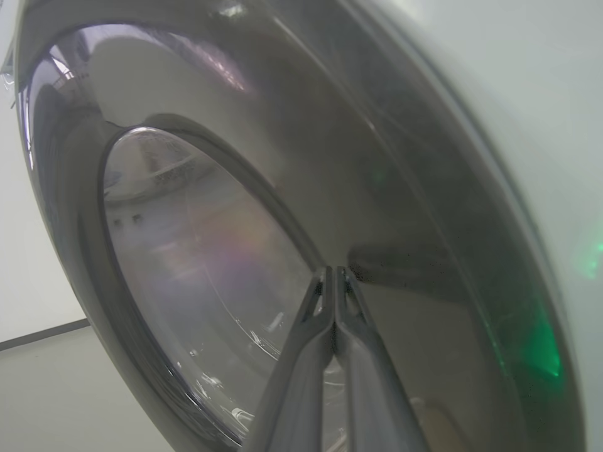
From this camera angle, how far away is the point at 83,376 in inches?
43.07

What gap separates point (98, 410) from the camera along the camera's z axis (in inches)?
35.69

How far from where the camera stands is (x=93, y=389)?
102.1cm

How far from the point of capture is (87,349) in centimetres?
127.1

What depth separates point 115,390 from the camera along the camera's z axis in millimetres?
976
